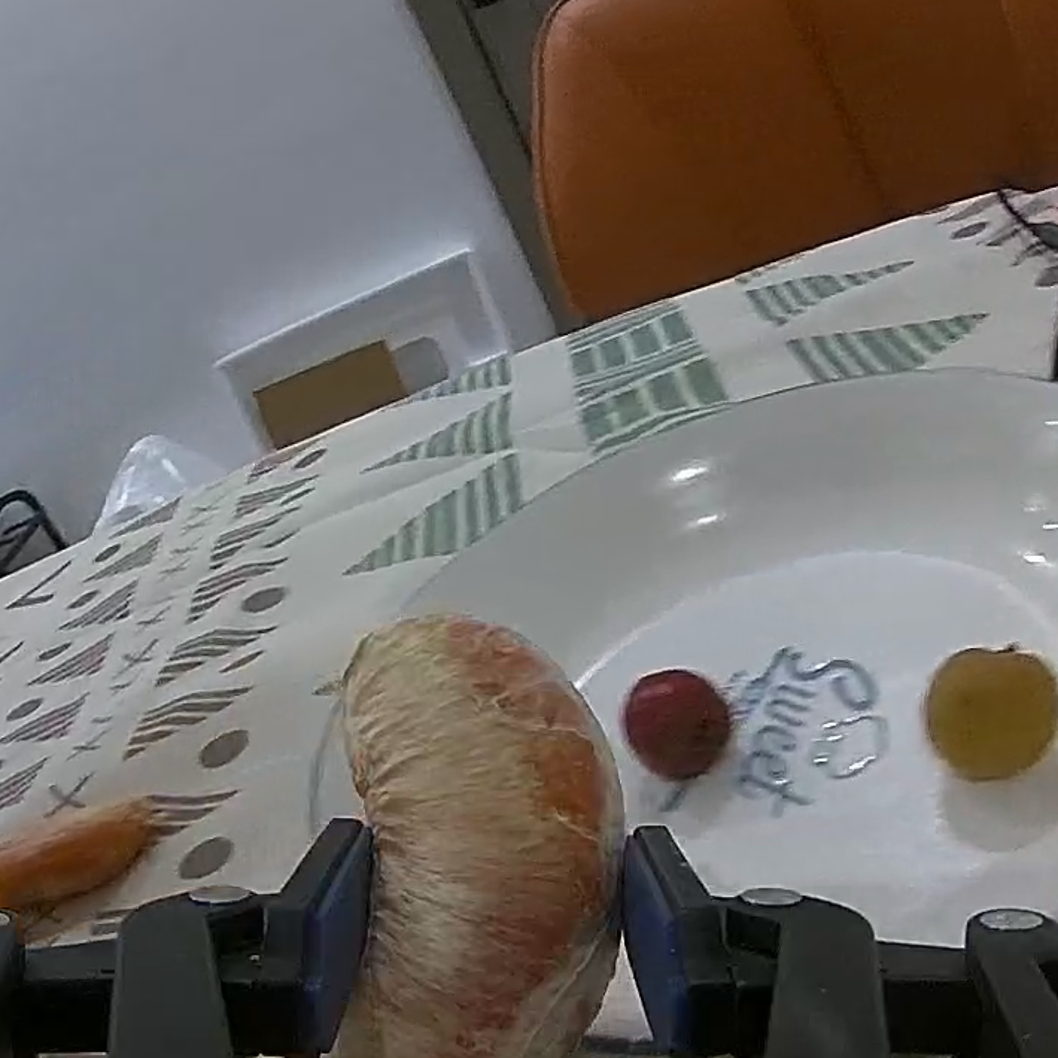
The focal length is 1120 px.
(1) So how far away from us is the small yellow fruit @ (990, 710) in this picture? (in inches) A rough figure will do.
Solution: Around 8 inches.
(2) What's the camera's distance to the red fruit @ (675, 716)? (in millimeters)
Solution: Roughly 235 millimeters from the viewpoint.
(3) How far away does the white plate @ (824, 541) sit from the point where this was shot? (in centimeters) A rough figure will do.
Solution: It's roughly 28 centimeters from the lens.
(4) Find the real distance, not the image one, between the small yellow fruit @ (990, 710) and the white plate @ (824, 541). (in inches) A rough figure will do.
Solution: Approximately 4 inches.
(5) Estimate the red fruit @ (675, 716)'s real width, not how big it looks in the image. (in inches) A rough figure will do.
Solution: Roughly 1 inch.
